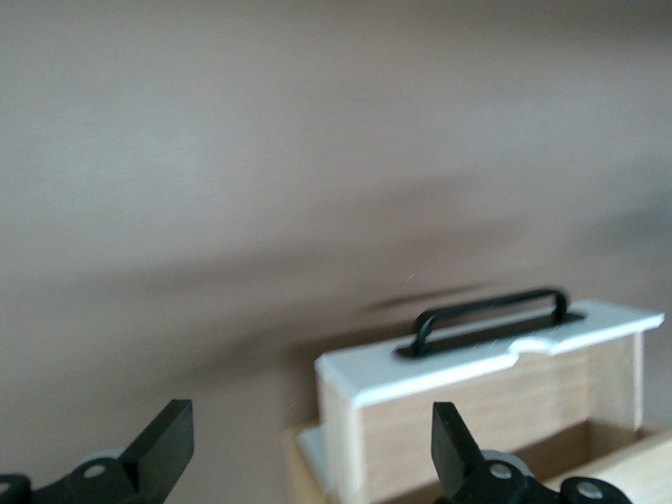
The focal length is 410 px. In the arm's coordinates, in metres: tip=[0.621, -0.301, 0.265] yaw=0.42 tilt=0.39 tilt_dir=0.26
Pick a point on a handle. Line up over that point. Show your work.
Handle: at (418, 349)
Where the gripper would land: (228, 281)
Offset right in the image ≈ 0.133 m
Offset up in the image ≈ -0.042 m
Image right, in the arm's axes = (cos(yaw), sin(yaw)) = (cos(0.42), sin(0.42)) = (0.913, 0.408)
Image up, in the arm's axes = (-sin(yaw), cos(yaw)) = (-0.408, 0.913)
Move = offset right · image right + offset up · image up = 0.133 · (0.913, 0.408) + (-0.042) · (-0.408, 0.913) = (0.139, 0.016) m
Goal = tip + move = (0.621, -0.301) + (0.139, 0.016) = (0.760, -0.285) m
Distance to move = √(0.139² + 0.016²) = 0.140 m
Already lined up (within 0.02 m)? 0.140 ≥ 0.02, so no
